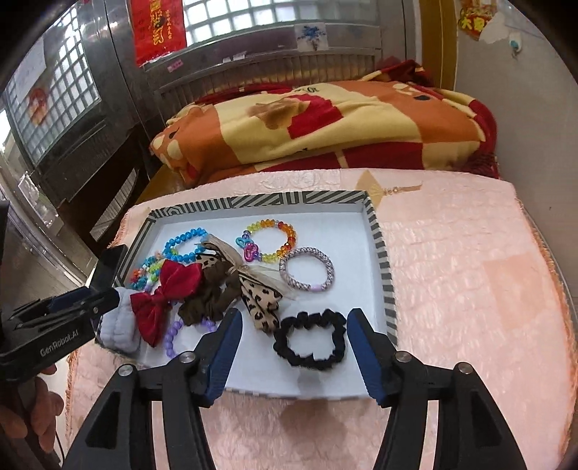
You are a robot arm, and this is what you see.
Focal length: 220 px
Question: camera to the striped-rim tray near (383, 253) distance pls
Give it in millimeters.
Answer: 207 mm.

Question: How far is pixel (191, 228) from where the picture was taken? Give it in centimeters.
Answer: 31 cm.

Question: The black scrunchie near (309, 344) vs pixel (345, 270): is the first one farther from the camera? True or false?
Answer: False.

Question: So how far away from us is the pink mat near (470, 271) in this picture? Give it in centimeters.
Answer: 21 cm.

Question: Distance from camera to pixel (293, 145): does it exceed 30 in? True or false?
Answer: False.

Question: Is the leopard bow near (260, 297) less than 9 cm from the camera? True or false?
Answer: False.

